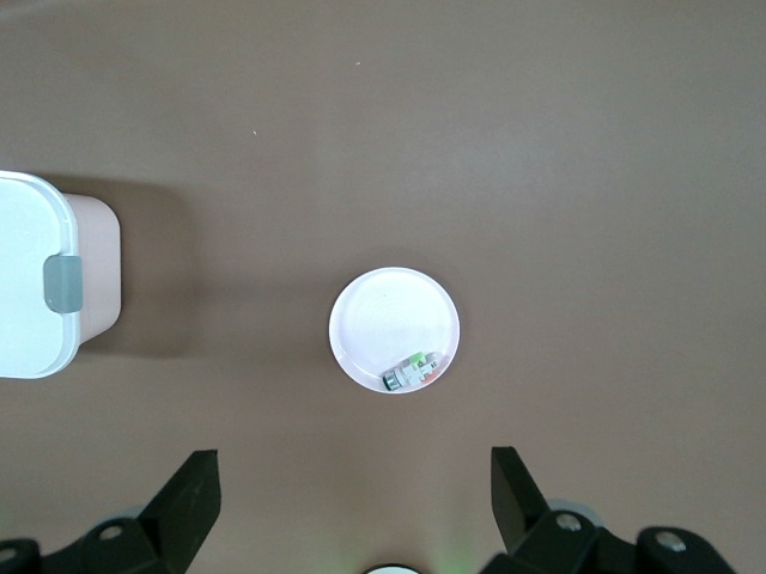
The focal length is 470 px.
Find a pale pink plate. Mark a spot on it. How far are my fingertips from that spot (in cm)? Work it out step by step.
Where the fingertips would meet: at (355, 457), depth ~ 16.4 cm
Pale pink plate: at (383, 318), depth ~ 66.7 cm
Forward = object depth - fingertip depth = 66.7 - 16.4 = 50.3 cm
Right of the fingertips ~ 0.8 cm
Down from the fingertips ~ -1.7 cm
Total distance = sqrt(forward**2 + right**2 + down**2) = sqrt(50.3**2 + 0.8**2 + (-1.7)**2) = 50.3 cm
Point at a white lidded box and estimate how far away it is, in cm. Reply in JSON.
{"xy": [31, 275], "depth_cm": 51.5}
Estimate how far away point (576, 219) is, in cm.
64.1
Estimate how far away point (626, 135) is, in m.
0.620
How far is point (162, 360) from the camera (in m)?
0.691
